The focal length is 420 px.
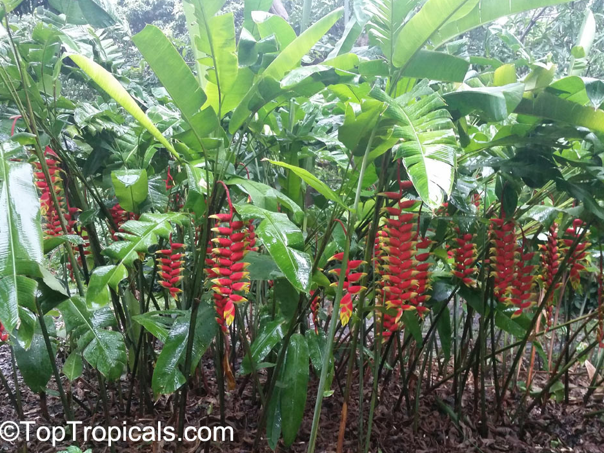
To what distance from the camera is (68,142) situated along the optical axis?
184 cm

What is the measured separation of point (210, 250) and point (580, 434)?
1749mm

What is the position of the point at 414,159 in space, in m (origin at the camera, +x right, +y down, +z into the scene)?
(0.19, -0.11, 0.72)

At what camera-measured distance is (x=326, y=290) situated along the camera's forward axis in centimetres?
112

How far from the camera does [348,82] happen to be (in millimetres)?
973

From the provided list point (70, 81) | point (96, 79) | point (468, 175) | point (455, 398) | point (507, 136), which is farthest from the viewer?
point (70, 81)

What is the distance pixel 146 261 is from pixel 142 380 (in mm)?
463

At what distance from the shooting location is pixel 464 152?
45.2 inches

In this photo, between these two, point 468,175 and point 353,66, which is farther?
point 468,175

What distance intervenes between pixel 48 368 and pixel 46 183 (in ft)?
1.80

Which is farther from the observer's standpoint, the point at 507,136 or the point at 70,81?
the point at 70,81

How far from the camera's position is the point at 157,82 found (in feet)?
14.9

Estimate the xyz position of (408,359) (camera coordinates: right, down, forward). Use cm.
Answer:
(46, 58, 183)

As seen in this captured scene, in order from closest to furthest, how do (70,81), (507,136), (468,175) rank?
(507,136)
(468,175)
(70,81)

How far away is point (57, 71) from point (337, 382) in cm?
143

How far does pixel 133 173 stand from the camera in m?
1.16

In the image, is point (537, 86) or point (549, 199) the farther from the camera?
point (549, 199)

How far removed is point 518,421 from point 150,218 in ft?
5.52

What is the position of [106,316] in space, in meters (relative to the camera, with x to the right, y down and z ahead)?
(-0.60, 0.28, 1.29)

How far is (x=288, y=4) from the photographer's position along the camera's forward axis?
18.5ft

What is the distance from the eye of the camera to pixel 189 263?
5.41ft

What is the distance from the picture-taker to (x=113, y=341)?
3.80 ft

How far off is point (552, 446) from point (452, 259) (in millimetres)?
887
